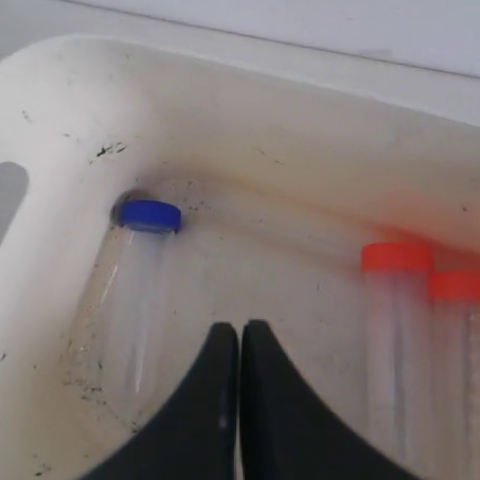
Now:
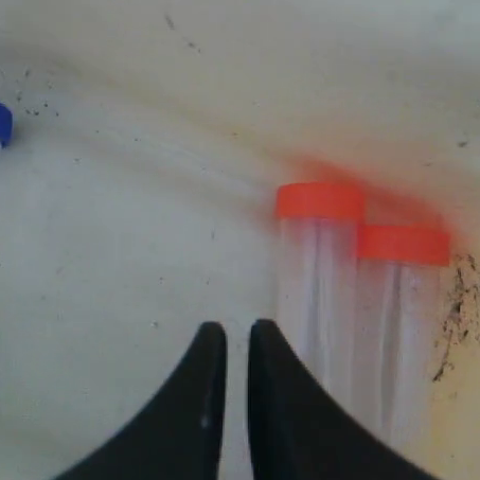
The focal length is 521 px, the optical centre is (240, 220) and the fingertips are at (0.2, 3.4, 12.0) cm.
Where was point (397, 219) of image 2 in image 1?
[462, 267]
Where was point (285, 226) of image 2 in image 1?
[369, 276]
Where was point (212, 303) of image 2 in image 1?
[318, 338]
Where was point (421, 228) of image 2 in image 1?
[479, 273]
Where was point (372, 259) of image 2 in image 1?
[442, 299]
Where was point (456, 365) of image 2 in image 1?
out of view
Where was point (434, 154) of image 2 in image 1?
[456, 215]
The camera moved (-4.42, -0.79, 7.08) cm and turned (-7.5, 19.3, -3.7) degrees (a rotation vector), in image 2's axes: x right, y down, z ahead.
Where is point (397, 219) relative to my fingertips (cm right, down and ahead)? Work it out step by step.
Match in image 1: (462, 267)
Lens distortion: small
Corrected for the turn = (462, 267) rotated by (7.5, -19.3, 3.7) degrees = (273, 205)
Shift in x = 273 - 397 = -124 px
Pixels from centre = 273 - 240 = 33 px
Depth = (focal length · move right - pixels from centre · move ahead) / shift = (521 · (-4.42) - 33 · 7.08) / (-124) = (-2302.82 - 233.64) / (-124) = -2536.46 / (-124) = 20.5 cm
Right of the camera = (x - centre x) · depth / focal length = (397 - 240) · 20.5 / 521 = 6.2 cm
Down from the camera = (y - centre y) · depth / focal length = (219 - 220) · 20.5 / 521 = 0.0 cm
Offset = (right, down, depth) - fingertips = (6.2, 0.0, 20.5) - (0.2, 3.4, 12.0) = (6.0, -3.4, 8.5) cm
Between the fingers? no
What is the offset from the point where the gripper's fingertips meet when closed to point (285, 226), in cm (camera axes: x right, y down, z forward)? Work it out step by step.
Match in image 1: (369, 276)
Lens distortion: small
Corrected for the turn = (369, 276) rotated by (7.5, -19.3, 3.7) degrees = (189, 209)
Shift in x = 189 - 285 = -96 px
Pixels from centre = 189 - 240 = -51 px
Depth = (focal length · move right - pixels from centre · move ahead) / shift = (521 · (-4.42) - (-51) · 7.08) / (-96) = (-2302.82 - (-361.08)) / (-96) = -1941.74 / (-96) = 20.2 cm
Right of the camera = (x - centre x) · depth / focal length = (285 - 240) · 20.2 / 521 = 1.7 cm
Down from the camera = (y - centre y) · depth / focal length = (226 - 220) · 20.2 / 521 = 0.2 cm
Offset = (right, down, depth) - fingertips = (1.7, 0.2, 20.2) - (0.2, 3.4, 12.0) = (1.5, -3.2, 8.2) cm
Between the fingers? no
